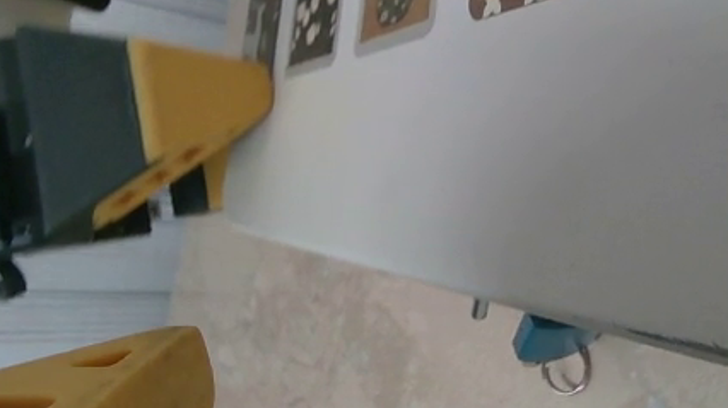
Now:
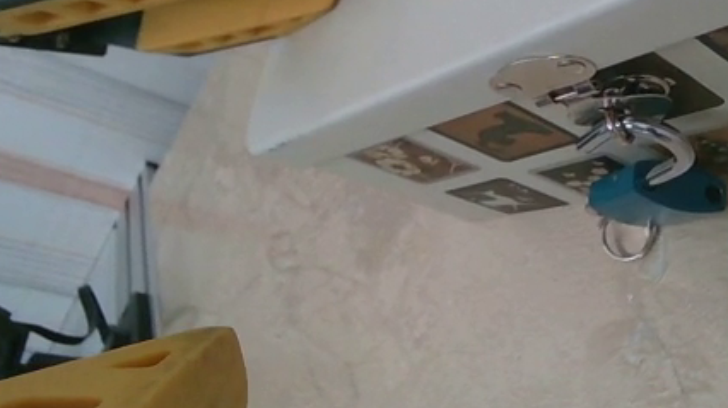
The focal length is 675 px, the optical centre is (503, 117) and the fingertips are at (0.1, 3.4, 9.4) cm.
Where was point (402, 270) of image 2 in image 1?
[421, 406]
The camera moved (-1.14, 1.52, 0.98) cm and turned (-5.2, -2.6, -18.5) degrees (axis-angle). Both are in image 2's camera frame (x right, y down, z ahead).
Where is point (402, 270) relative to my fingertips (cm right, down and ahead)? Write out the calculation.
In image 1: (421, 406)
Lens distortion: small
Without the rotation = (421, 406) rotated by (5.2, 2.6, 18.5) degrees = (379, 301)
Parallax in y = 301 - 270 = 31 px
Pixels from centre = 301 - 117 = 184 px
Depth = (focal length × move down - pixels from centre × move ahead) / parallax = (675 × 1.52 - 184 × 0.98) / 31 = (1026 - 180.32) / 31 = 845.68 / 31 = 27.3 cm
Right of the camera = (x - centre x) × depth / focal length = (402 - 503) × 27.3 / 675 = -4.1 cm
Down from the camera = (y - centre y) × depth / focal length = (270 - 117) × 27.3 / 675 = 6.2 cm
From the fingertips = (right, down, depth) - fingertips = (-4.1, 6.2, 27.3) - (0.1, 3.4, 9.4) = (-4.2, 2.8, 17.9) cm
Would the fingertips close on that exact spot? no
